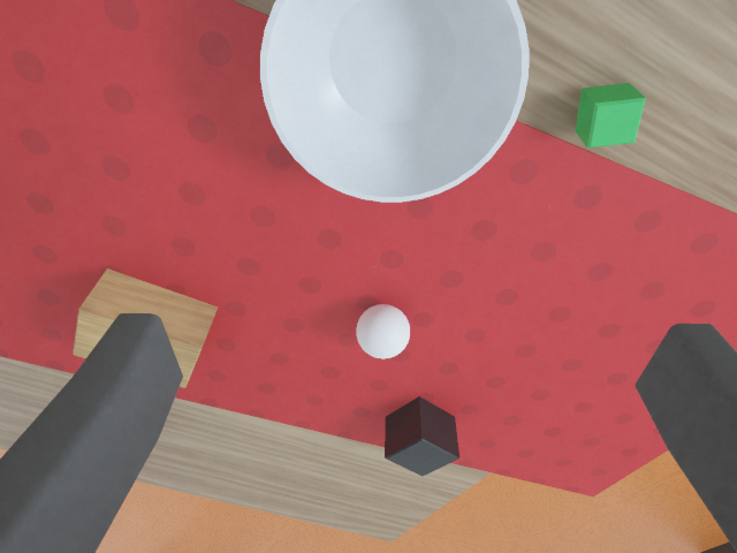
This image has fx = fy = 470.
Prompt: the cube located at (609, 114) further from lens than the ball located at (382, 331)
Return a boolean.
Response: false

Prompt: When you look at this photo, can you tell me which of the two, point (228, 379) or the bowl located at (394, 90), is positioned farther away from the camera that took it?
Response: point (228, 379)

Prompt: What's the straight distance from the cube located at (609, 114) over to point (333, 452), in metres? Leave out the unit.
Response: 0.415

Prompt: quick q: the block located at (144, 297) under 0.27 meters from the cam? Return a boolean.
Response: false

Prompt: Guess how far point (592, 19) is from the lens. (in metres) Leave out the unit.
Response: 0.230

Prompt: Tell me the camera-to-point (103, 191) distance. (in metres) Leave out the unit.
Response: 0.302

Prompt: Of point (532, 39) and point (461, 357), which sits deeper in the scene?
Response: point (461, 357)

